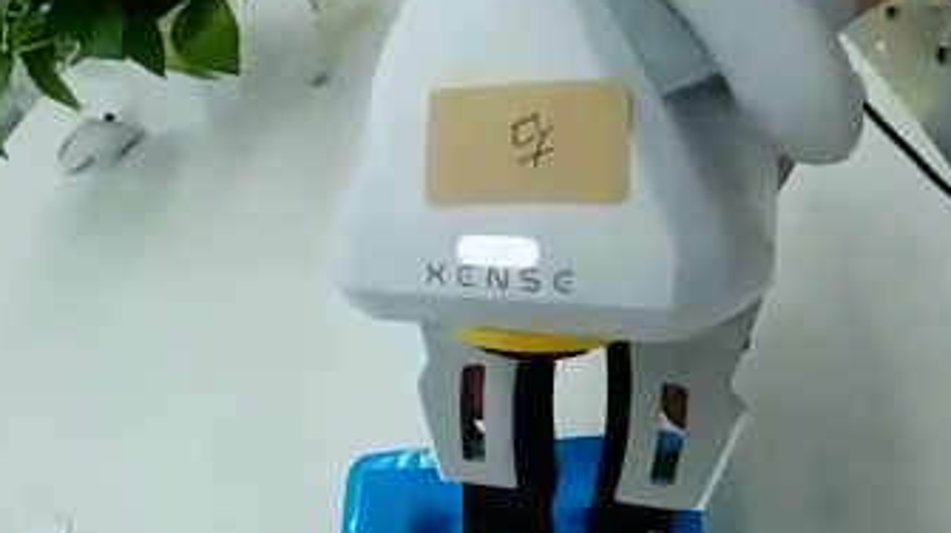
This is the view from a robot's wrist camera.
How long is the tan sticker at (552, 140) in reality? A rough figure will do. Say it as you would aloud.
Answer:
Twenty-five millimetres.
